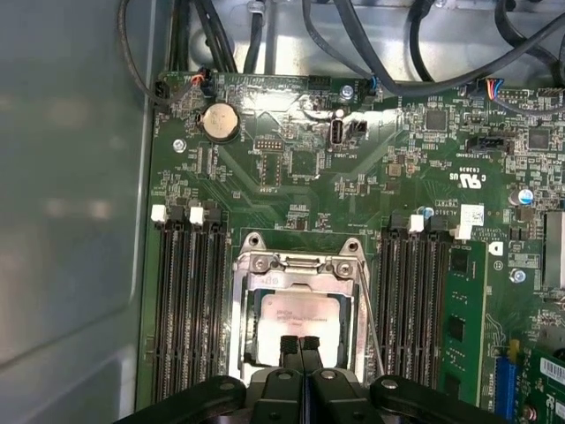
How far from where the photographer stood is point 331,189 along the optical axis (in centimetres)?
19.9

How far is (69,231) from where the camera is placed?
13.6cm

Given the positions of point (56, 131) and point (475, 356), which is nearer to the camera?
point (56, 131)

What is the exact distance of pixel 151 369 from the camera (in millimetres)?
197

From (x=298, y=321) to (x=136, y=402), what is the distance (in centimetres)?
10.5

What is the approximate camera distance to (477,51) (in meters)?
0.212

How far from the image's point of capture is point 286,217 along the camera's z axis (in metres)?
0.199

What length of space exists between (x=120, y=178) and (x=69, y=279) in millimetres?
57

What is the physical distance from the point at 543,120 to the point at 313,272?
156 millimetres

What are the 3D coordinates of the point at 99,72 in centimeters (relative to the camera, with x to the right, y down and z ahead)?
(-7.8, -6.2, 14.9)

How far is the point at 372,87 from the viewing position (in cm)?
18.3

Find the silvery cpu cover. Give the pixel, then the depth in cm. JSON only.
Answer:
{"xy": [295, 264], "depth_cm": 19.2}

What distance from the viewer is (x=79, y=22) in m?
0.134

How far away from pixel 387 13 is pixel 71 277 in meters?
0.225

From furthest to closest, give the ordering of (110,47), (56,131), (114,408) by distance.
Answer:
(114,408) → (110,47) → (56,131)

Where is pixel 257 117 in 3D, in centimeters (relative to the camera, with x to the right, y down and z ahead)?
(-1.3, -5.6, 20.1)

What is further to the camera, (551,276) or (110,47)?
(551,276)

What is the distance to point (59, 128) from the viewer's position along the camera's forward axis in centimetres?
12.6
